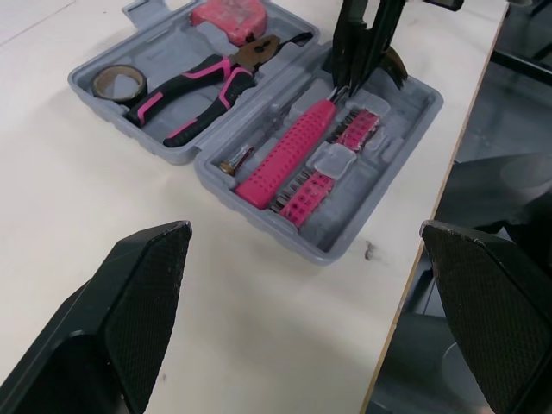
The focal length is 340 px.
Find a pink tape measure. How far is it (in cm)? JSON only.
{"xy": [226, 15], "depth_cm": 31.8}
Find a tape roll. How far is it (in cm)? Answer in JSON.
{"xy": [119, 82], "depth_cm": 27.3}
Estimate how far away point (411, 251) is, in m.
0.243
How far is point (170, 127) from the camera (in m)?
0.261
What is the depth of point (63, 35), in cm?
30.7
